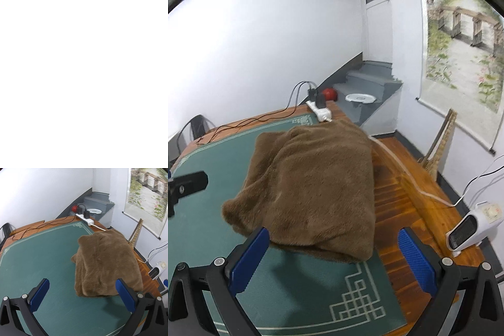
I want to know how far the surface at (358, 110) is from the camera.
about 142.6 cm
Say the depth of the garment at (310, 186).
about 24.6 cm
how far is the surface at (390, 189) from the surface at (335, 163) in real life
about 16.0 cm
